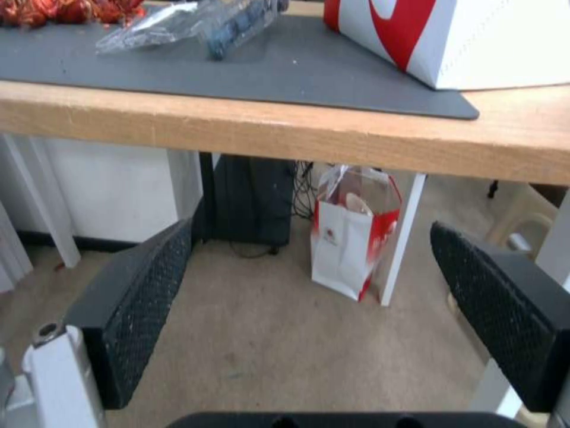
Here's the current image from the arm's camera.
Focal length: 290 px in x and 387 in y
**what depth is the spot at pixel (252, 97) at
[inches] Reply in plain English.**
About 9.6 in from the camera.

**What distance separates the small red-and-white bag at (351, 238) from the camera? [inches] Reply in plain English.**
That's 40.7 in.

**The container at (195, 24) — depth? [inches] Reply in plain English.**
That's 13.0 in.

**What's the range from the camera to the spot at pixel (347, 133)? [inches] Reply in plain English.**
8.4 in from the camera.

